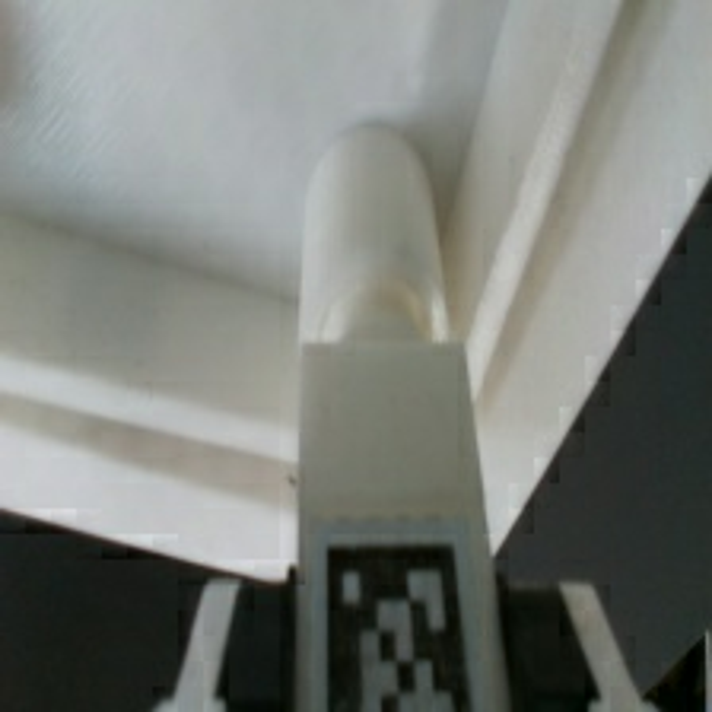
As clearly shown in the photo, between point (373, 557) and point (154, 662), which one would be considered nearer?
point (373, 557)

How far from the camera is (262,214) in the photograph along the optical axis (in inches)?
4.97

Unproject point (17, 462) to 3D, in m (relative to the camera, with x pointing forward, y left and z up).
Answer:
(0.121, 0.082, -0.015)

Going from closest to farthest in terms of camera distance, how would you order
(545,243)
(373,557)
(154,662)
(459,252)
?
(373,557) → (545,243) → (459,252) → (154,662)

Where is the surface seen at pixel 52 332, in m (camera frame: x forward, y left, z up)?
(0.116, 0.071, 0.002)

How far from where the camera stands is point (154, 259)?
0.427 feet

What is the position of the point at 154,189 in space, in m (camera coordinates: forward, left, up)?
(0.122, 0.050, 0.022)

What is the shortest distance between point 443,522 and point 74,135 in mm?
98

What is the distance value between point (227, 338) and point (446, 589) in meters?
0.076

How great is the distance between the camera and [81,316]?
12.0 cm

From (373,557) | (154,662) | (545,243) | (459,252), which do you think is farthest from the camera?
(154,662)

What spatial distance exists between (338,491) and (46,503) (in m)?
0.092

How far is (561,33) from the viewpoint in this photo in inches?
3.51

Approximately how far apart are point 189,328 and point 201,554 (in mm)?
36

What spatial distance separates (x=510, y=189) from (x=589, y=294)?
0.071 ft

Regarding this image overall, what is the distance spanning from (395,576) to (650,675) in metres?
0.227

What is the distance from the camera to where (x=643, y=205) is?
0.315 feet

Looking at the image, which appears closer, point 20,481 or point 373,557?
point 373,557

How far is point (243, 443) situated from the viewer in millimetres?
124

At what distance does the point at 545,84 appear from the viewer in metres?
0.093

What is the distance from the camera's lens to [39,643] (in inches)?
8.18

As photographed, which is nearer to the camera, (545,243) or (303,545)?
(303,545)

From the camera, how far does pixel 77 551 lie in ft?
0.599
